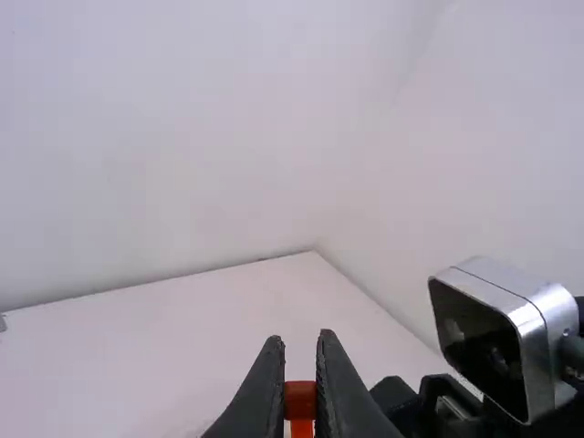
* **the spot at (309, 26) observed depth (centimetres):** 59.0
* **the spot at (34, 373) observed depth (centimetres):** 40.9
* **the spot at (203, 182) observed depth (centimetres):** 61.3
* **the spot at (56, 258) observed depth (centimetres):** 48.9
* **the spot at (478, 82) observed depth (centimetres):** 82.1
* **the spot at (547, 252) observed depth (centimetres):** 75.8
